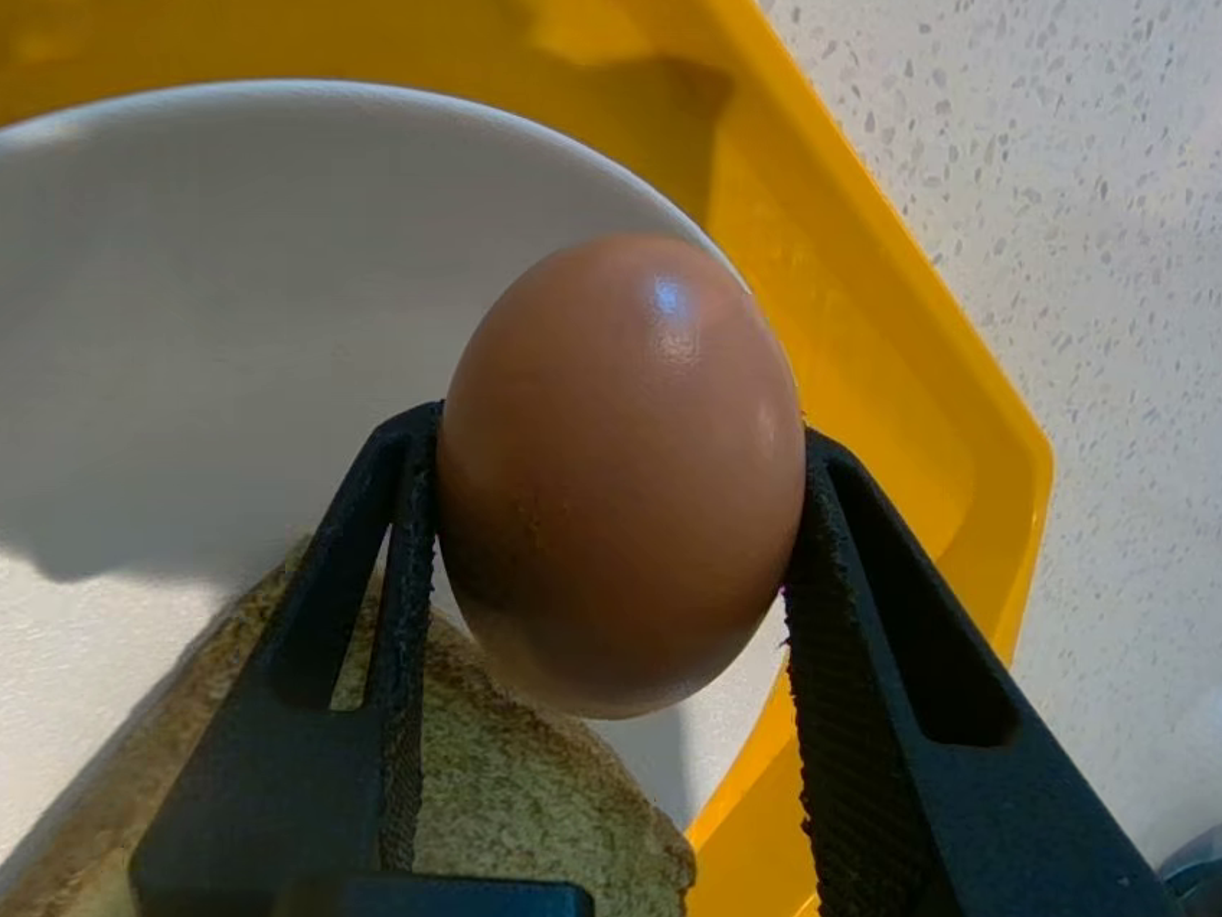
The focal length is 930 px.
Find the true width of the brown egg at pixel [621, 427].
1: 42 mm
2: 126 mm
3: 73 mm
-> 1
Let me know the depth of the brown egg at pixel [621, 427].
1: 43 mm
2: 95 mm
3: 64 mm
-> 2
